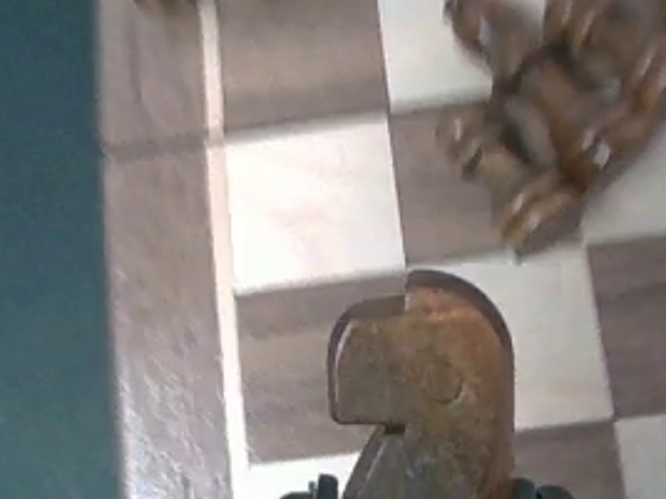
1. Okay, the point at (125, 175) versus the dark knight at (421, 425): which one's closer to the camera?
The dark knight at (421, 425), by the look of it.
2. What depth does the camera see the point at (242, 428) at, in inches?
Approximately 6.7 in.
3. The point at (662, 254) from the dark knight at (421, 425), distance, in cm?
Around 9.3 cm.
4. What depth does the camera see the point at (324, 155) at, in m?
Roughly 0.176 m from the viewpoint.
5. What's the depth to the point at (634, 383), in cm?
Roughly 15.9 cm from the viewpoint.
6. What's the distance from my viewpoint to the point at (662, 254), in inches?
Depth: 6.4 in.
